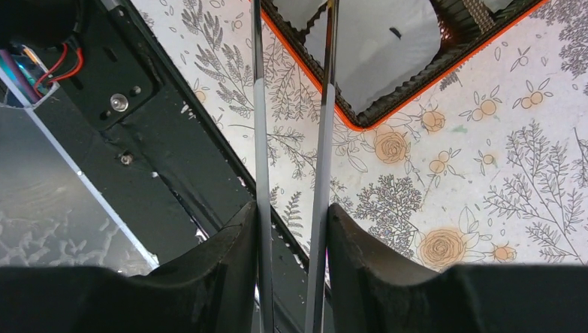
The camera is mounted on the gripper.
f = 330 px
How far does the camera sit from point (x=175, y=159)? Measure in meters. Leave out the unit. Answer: 0.289
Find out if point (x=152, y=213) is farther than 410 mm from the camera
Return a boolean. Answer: false
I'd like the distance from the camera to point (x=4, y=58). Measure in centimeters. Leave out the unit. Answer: 28.2
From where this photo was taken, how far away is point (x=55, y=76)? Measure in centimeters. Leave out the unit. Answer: 26.8
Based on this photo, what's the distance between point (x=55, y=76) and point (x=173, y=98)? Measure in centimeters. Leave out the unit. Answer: 9.8
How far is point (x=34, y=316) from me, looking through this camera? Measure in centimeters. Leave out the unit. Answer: 3.1
